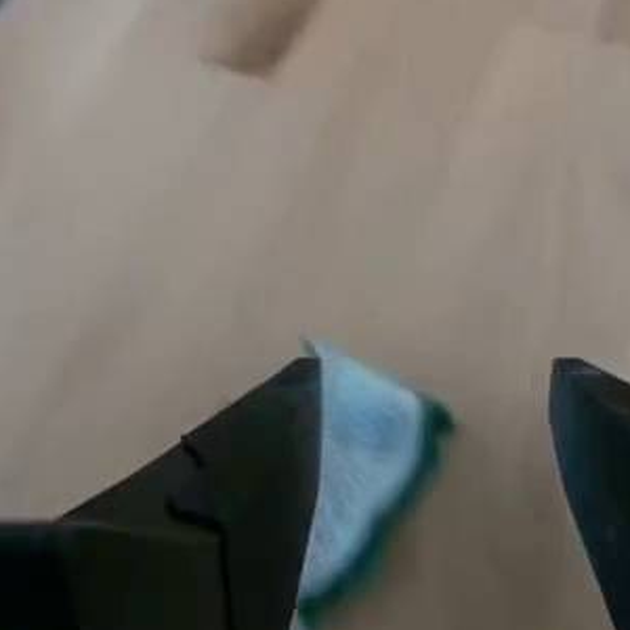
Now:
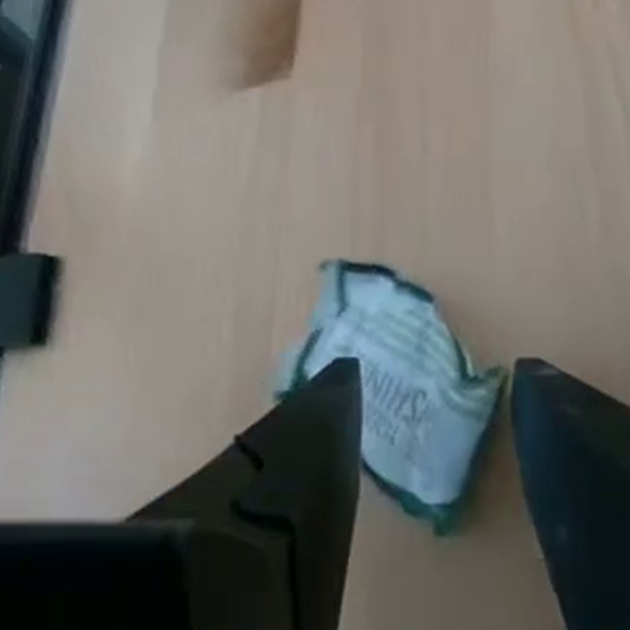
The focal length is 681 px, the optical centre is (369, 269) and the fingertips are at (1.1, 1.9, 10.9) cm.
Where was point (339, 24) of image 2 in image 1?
[331, 56]
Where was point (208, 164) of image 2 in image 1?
[155, 117]
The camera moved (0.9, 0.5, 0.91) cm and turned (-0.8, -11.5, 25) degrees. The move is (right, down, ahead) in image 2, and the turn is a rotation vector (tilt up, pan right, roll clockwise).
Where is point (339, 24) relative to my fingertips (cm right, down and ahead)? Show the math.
Same point in image 1: (331, 56)
Lens distortion: small
Without the rotation = (331, 56) rotated by (0.8, 11.5, -25) degrees = (375, 53)
Parallax in x = 375 − 339 = 36 px
Pixels from centre = 375 − 369 = 6 px
Depth = (focal length × move right − pixels from centre × move ahead) / parallax = (681 × 0.9 − 6 × 0.91) / 36 = (612.9 − 5.46) / 36 = 607.44 / 36 = 16.9 cm
Right of the camera = (x − centre x) × depth / focal length = (339 − 369) × 16.9 / 681 = -0.7 cm
Down from the camera = (y − centre y) × depth / focal length = (24 − 269) × 16.9 / 681 = -6.1 cm
From the fingertips = (right, down, depth) − fingertips = (-0.7, -6.1, 16.9) − (1.1, 1.9, 10.9) = (-1.8, -8.0, 6.0) cm
Between the fingers? no
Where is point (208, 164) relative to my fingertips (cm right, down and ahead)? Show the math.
Same point in image 1: (155, 117)
Lens distortion: small
Without the rotation = (155, 117) rotated by (0.8, 11.5, -25) degrees = (250, 186)
Parallax in x = 250 − 208 = 42 px
Pixels from centre = 250 − 369 = -119 px
Depth = (focal length × move right − pixels from centre × move ahead) / parallax = (681 × 0.9 − (-119) × 0.91) / 42 = (612.9 − (-108.29)) / 42 = 721.19 / 42 = 17.2 cm
Right of the camera = (x − centre x) × depth / focal length = (208 − 369) × 17.2 / 681 = -4.1 cm
Down from the camera = (y − centre y) × depth / focal length = (164 − 269) × 17.2 / 681 = -2.7 cm
From the fingertips = (right, down, depth) − fingertips = (-4.1, -2.7, 17.2) − (1.1, 1.9, 10.9) = (-5.2, -4.6, 6.3) cm
Between the fingers? no
